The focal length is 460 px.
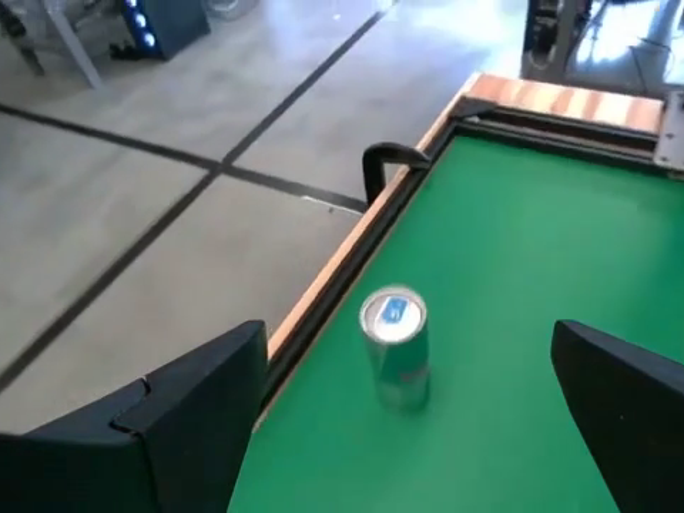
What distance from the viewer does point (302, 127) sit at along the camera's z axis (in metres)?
2.334

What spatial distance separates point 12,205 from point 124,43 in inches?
61.97

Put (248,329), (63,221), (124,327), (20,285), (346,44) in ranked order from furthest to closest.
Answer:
1. (346,44)
2. (63,221)
3. (20,285)
4. (124,327)
5. (248,329)

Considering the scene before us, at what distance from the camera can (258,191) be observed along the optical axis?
6.692ft

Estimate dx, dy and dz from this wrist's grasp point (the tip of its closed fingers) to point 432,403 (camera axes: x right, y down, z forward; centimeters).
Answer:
(7.2, 12.3, 33.3)

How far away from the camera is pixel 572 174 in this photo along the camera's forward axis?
617 mm

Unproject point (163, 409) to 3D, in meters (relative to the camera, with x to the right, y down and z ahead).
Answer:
(-0.025, 0.022, 0.066)

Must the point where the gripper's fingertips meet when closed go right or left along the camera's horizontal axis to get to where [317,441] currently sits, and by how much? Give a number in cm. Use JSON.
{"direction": "left", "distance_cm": 3.9}

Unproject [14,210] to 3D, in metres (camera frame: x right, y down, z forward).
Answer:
(-1.547, -0.218, 2.257)

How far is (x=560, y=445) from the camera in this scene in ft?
1.293

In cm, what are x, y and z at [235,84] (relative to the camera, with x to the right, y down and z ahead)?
(-62.6, -101.8, 278.0)

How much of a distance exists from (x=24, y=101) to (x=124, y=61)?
2.207ft

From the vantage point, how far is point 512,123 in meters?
0.701

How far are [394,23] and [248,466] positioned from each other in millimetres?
3133

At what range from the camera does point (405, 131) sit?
7.070ft

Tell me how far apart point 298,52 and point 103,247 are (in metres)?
1.753

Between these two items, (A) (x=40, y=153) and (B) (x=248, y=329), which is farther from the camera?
(A) (x=40, y=153)

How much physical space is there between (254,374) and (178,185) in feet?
7.326

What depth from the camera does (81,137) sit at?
2.636 meters

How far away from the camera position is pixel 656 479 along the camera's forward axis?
0.071 metres

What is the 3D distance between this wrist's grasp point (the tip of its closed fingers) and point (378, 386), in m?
0.326

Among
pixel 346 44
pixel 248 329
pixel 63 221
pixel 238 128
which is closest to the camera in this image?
pixel 248 329

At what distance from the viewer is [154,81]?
298.3 centimetres

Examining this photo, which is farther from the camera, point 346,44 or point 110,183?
point 346,44

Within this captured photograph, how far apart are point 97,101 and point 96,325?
1.840m

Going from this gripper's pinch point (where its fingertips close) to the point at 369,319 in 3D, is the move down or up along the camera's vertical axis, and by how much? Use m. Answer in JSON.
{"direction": "down", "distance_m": 0.029}

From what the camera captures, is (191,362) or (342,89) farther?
(342,89)
